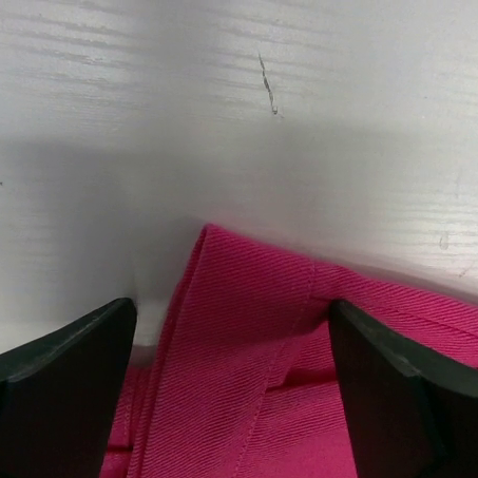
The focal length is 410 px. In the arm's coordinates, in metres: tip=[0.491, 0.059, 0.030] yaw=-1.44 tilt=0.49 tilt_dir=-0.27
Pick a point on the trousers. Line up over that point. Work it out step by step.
Trousers: at (251, 380)
Spot straight below the gripper: (232, 306)
Gap right in the picture ≈ 0.006 m
Gap up in the picture ≈ -0.027 m
Picture right, in the arm's axes = (cos(yaw), sin(yaw)) = (cos(-1.44), sin(-1.44)) = (0.130, -0.991)
Picture up, in the arm's axes = (-sin(yaw), cos(yaw)) = (0.991, 0.130)
Move = gap right × picture right + gap up × picture up = 0.006 × (0.130, -0.991) + (-0.027) × (0.991, 0.130) = (-0.026, -0.009) m
Goal = tip + move = (0.491, 0.059) + (-0.026, -0.009) = (0.465, 0.050) m
Length of the move = √((-0.026)² + (-0.009)²) = 0.028 m
Already lined up (within 0.02 m)? 0.028 ≥ 0.02, so no
